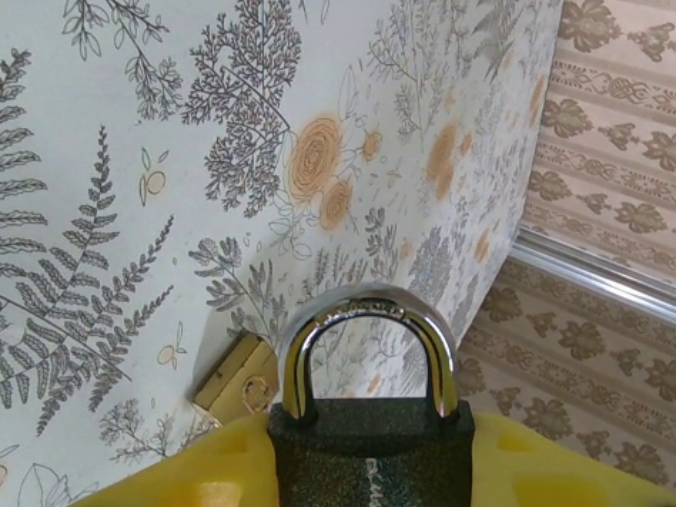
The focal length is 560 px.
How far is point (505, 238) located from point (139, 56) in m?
0.723

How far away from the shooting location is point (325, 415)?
90 mm

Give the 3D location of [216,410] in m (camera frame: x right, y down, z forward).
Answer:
(-0.052, 0.067, 0.240)

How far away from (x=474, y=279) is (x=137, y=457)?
21.87 inches

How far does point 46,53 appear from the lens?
0.427ft

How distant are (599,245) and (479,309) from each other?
0.215 metres

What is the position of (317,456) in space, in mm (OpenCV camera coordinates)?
(-3, 30, 82)

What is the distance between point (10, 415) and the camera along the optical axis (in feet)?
0.538

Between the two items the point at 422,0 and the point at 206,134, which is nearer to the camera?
the point at 206,134

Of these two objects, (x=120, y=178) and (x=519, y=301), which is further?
(x=519, y=301)

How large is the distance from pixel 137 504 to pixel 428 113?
1.038ft

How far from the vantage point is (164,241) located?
0.190 meters

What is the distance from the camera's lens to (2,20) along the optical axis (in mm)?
119

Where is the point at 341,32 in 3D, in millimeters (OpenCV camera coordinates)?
(2, -92, 228)

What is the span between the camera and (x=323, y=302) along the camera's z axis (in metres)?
0.087

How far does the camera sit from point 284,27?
0.197 m

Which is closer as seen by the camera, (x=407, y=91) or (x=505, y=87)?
(x=407, y=91)

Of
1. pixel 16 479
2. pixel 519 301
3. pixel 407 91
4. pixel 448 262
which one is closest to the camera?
pixel 16 479

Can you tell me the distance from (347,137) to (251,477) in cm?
21.5

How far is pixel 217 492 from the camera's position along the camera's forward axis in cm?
7.3

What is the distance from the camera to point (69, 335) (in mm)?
171

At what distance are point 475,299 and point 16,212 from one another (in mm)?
711

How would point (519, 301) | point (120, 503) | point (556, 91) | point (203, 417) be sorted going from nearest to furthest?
point (120, 503) < point (203, 417) < point (556, 91) < point (519, 301)
